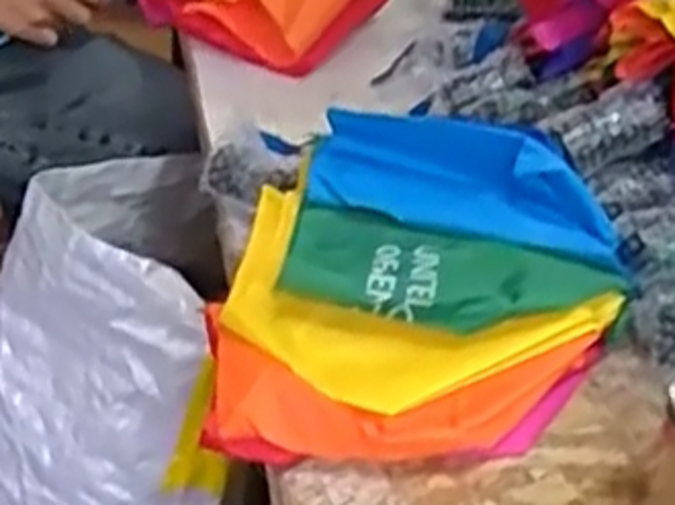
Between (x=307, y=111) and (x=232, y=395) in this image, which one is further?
(x=307, y=111)

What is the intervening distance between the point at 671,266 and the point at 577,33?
0.215 m

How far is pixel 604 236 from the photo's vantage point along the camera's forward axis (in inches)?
30.42

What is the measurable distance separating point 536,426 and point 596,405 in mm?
58

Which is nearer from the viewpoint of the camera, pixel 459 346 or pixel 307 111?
pixel 459 346

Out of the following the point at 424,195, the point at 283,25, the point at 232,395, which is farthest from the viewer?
the point at 283,25

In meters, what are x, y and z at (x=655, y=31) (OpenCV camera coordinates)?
(0.212, -0.148, 0.839)

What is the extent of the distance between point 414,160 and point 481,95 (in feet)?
0.542

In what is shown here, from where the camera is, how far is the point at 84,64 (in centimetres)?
115.4

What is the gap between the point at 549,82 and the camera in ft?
3.036

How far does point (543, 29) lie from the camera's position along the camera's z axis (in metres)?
0.934

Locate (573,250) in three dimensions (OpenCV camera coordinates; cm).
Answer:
(14.1, -0.1, 73.8)

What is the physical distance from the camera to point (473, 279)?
71.3cm

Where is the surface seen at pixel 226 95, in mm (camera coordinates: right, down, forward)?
(-106, -150, 1157)

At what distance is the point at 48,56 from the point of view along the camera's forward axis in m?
1.136

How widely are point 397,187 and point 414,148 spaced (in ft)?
0.094

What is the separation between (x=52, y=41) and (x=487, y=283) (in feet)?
1.958

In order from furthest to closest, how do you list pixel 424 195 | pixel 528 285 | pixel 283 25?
pixel 283 25 → pixel 424 195 → pixel 528 285

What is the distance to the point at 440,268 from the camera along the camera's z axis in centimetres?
72.4

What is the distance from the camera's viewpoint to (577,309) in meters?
0.717

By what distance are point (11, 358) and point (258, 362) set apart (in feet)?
0.996

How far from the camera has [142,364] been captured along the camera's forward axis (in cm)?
82.4

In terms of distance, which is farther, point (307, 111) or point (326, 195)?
point (307, 111)
